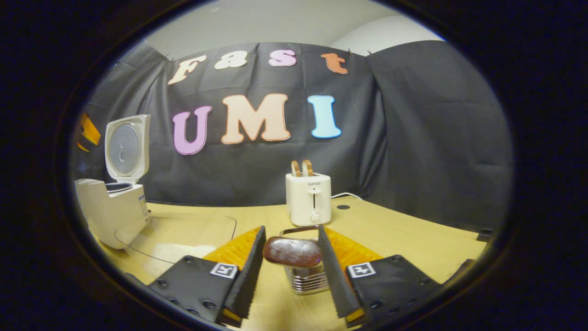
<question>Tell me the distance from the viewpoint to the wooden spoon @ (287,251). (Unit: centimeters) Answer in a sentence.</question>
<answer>From the viewpoint of this photo, the wooden spoon @ (287,251) is 10.4 centimeters away.</answer>
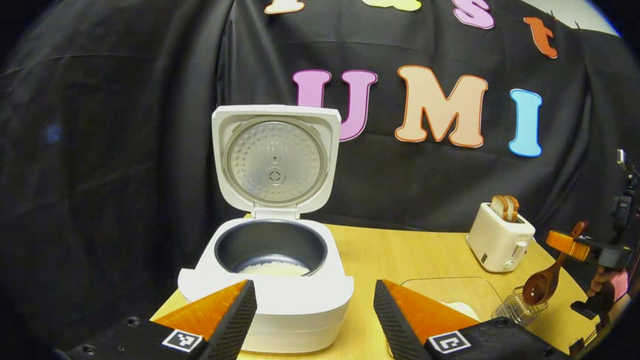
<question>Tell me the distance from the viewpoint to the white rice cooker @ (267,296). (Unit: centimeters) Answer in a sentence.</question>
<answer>From the viewpoint of this photo, the white rice cooker @ (267,296) is 22.1 centimeters away.</answer>
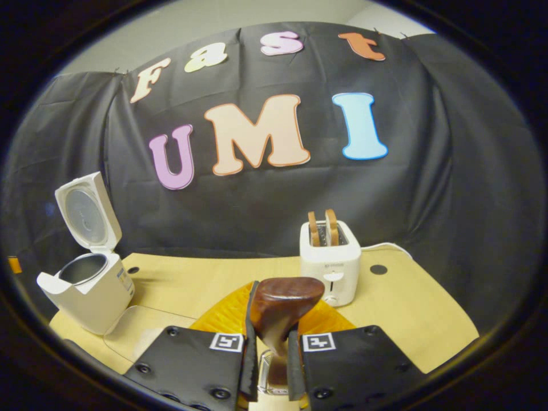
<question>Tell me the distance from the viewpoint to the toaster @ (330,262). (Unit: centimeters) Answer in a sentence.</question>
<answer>From the viewpoint of this photo, the toaster @ (330,262) is 31.4 centimeters away.</answer>
